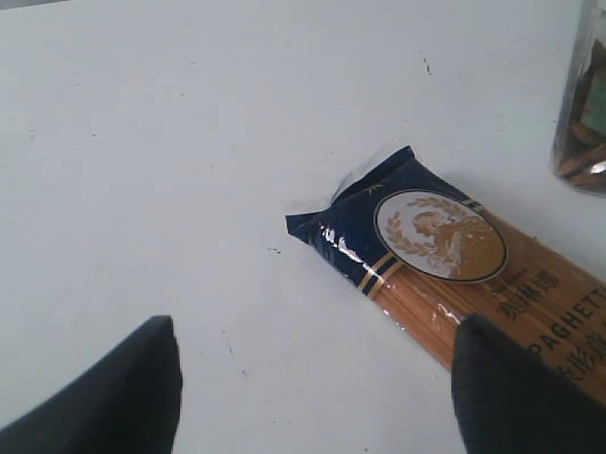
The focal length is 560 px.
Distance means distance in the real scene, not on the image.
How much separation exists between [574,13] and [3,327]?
50.0cm

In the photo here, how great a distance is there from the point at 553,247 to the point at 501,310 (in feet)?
0.25

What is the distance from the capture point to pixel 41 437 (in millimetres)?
75

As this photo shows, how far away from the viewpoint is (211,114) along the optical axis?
44.7 cm

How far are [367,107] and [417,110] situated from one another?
1.49 inches

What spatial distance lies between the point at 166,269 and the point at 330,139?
15.1cm

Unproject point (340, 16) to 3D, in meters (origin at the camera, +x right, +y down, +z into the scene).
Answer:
(0.037, -0.209, 0.550)

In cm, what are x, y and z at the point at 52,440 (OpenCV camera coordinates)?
(-3.2, 2.7, 7.4)

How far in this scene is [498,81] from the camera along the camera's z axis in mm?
426

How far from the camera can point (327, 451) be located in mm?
242

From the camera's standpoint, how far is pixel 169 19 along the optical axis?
601 mm

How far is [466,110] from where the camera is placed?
40.3 cm

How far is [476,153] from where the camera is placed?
0.37 m

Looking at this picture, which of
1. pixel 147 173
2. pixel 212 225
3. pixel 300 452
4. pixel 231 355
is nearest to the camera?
pixel 300 452

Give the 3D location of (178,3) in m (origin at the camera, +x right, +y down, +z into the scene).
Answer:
(-0.142, -0.255, 0.635)

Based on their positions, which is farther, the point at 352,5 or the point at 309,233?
the point at 352,5

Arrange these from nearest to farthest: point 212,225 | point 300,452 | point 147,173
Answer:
point 300,452 < point 212,225 < point 147,173

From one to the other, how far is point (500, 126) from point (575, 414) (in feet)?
1.10

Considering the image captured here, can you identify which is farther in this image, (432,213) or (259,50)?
(259,50)

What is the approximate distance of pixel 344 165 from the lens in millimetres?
376

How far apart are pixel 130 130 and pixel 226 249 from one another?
0.17 meters

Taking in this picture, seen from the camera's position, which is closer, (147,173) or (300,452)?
(300,452)

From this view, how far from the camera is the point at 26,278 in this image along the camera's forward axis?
0.34m
